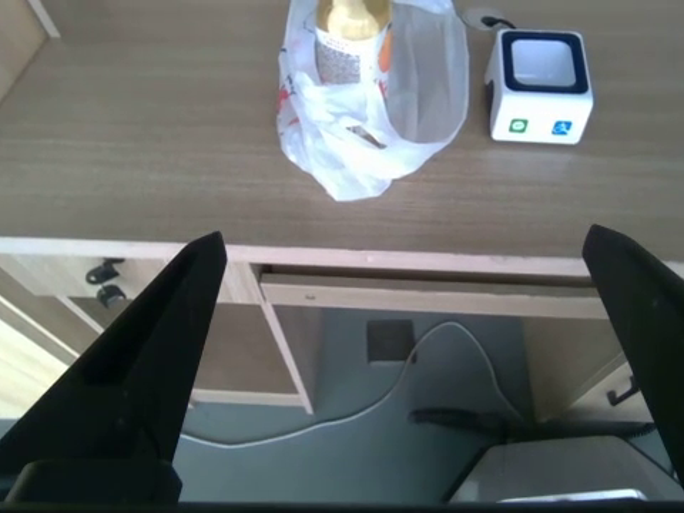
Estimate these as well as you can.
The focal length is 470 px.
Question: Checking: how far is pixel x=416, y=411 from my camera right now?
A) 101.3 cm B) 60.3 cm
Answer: A)

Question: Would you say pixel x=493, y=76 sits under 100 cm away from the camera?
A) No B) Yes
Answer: B)

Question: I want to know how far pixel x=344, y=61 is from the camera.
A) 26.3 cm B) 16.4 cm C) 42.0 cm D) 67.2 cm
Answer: C)

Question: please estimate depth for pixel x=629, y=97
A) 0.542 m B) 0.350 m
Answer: A)

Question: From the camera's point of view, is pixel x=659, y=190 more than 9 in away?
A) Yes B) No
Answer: A)

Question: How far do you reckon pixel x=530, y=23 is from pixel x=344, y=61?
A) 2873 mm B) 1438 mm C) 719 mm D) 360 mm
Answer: D)

